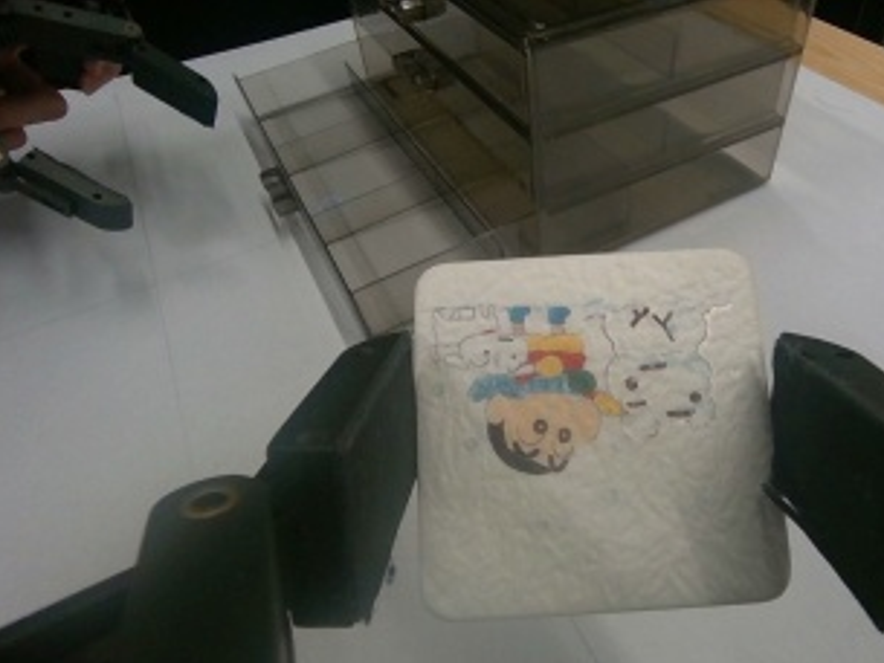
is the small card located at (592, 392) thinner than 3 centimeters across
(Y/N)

N

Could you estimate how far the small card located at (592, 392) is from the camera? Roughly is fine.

About 9 centimeters

